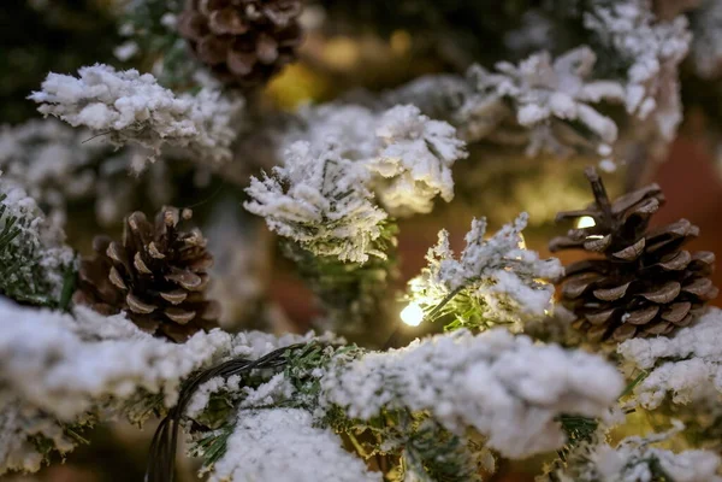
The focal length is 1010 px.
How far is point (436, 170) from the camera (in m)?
0.34
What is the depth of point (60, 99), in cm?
31.7
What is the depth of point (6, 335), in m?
0.26
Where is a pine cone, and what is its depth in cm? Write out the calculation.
Location: (632, 268)
Edge pixels: (586, 170), (678, 327)
Apparent span = √((678 − 586)² + (327 − 170)²) = 182 px
Actual span ≈ 6.2 cm
Depth = focal length × actual span ÷ apparent span = 1010 × 6.2 ÷ 182 = 34.4 cm
